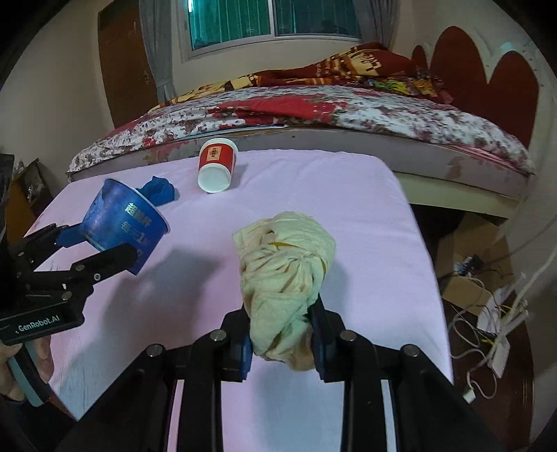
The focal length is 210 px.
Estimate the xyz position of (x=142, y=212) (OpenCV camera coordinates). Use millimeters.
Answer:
(-103, -20, 136)

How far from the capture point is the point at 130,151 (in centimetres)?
51.6

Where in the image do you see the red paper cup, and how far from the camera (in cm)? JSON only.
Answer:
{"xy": [216, 166], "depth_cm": 29.1}

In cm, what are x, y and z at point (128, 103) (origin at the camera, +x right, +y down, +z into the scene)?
(-171.9, -153.7, 157.7)

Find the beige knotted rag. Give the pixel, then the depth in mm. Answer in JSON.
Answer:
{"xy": [283, 278], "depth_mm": 85}

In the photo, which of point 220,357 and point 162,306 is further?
point 162,306

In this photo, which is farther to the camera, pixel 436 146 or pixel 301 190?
pixel 436 146

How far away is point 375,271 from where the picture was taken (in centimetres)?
19.3

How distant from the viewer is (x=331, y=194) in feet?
0.948

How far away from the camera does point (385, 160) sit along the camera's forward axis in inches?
18.08

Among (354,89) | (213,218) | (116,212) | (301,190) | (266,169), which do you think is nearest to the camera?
(116,212)

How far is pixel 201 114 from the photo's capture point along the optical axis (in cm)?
46.4

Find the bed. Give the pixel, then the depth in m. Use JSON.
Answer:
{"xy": [347, 114], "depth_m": 0.407}

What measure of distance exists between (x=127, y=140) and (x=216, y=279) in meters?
0.641

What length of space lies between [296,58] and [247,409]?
2049 mm

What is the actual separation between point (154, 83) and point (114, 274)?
7.868 feet

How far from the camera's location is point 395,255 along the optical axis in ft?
0.667

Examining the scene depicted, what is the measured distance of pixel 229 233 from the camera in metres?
0.252

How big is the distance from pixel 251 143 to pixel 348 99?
11.20 inches

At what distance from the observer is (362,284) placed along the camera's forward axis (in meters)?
0.184
